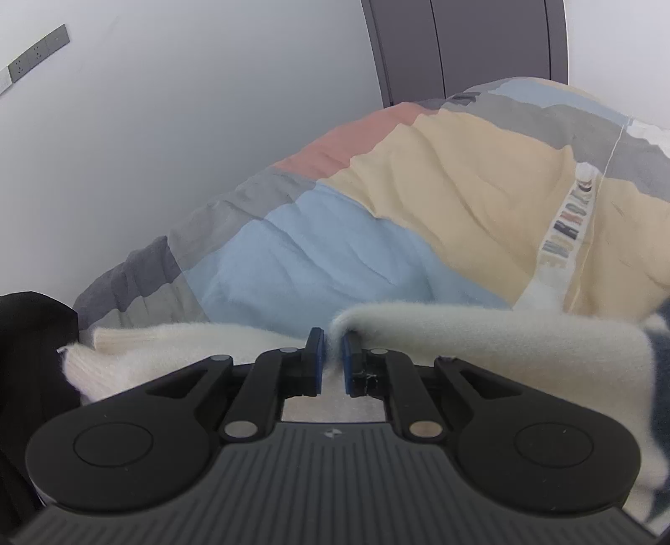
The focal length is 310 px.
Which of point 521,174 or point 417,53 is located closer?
point 521,174

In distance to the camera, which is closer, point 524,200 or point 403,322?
point 403,322

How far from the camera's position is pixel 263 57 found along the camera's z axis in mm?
943

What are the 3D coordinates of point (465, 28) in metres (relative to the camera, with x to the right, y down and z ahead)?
(0.447, -0.861, 0.830)

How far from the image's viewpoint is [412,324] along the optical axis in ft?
0.460

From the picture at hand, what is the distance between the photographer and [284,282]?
0.203m

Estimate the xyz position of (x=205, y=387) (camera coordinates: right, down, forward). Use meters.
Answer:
(-0.036, 0.032, 0.077)

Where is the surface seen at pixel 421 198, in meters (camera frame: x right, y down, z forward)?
(0.058, -0.052, 0.221)

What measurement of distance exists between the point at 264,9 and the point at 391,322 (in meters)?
1.223

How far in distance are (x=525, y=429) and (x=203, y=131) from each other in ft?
3.792

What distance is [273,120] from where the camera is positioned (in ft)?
3.610

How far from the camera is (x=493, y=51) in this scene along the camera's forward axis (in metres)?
0.819

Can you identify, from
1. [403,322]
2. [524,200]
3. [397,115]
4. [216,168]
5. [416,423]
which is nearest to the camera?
[416,423]

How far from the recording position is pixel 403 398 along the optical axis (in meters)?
0.076

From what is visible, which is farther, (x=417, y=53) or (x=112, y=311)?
(x=417, y=53)

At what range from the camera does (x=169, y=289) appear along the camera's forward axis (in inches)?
9.04

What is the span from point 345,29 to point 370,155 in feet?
3.866

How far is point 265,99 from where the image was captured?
103.8 centimetres

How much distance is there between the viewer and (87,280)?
2.887 ft

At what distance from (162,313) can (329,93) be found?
4.028 ft

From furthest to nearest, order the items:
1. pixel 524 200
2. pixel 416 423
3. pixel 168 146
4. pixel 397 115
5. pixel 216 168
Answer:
pixel 216 168 → pixel 168 146 → pixel 397 115 → pixel 524 200 → pixel 416 423

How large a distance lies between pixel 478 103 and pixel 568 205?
0.237m

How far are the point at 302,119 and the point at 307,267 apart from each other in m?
1.140
